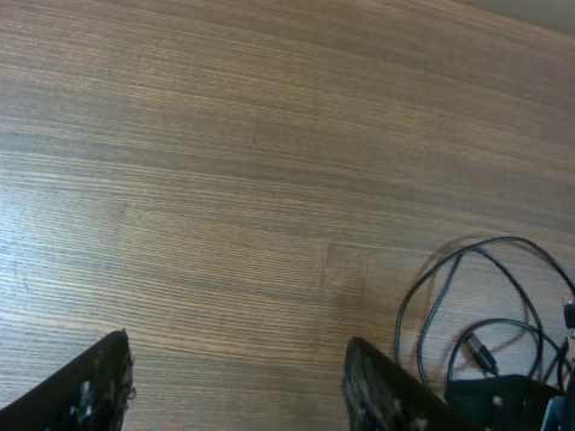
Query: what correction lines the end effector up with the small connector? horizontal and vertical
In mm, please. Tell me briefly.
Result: Adjust 201mm to the right and 175mm down.
